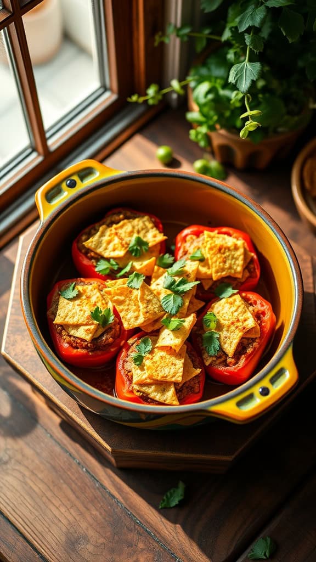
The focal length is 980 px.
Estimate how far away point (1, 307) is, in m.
1.12
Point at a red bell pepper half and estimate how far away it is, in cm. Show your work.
Location: (245, 354)
Endpoints: (217, 379), (266, 301)
Size in the image = √((266 − 217)² + (379 − 301)²) = 92 px
Real size ≈ 9.5 cm
Depth = focal length × real size / size in the image = 980 × 9.5 / 92 = 101.2 cm
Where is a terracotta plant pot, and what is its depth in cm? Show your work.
Location: (245, 146)
Endpoints: (193, 125), (286, 156)
Size in the image = √((286 − 193)² + (156 − 125)²) = 98 px
Real size ≈ 11.6 cm
Depth = focal length × real size / size in the image = 980 × 11.6 / 98 = 116.0 cm
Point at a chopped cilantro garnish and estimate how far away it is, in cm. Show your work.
Location: (179, 284)
Endpoints: (163, 283), (197, 284)
Size in the image = √((197 − 163)² + (284 − 283)²) = 34 px
Real size ≈ 3.4 cm
Depth = focal length × real size / size in the image = 980 × 3.4 / 34 = 98.0 cm
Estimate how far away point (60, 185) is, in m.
1.02
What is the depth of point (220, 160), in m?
1.21
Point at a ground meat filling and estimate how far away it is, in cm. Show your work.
Location: (179, 388)
Endpoints: (123, 370), (201, 382)
Size in the image = √((201 − 123)² + (382 − 370)²) = 79 px
Real size ≈ 8.0 cm
Depth = focal length × real size / size in the image = 980 × 8.0 / 79 = 99.2 cm
